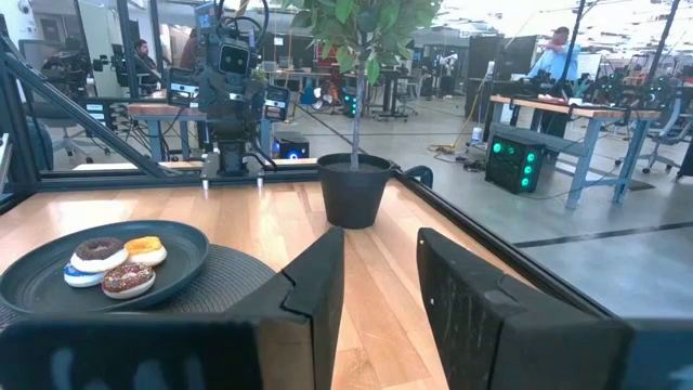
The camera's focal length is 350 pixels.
- camera depth of the surface at 507,223 (meters): 2.65
- sensor-to-surface at 221,105 distance (meters): 0.56
- the surface at 319,106 depth from viewpoint (meters): 4.82
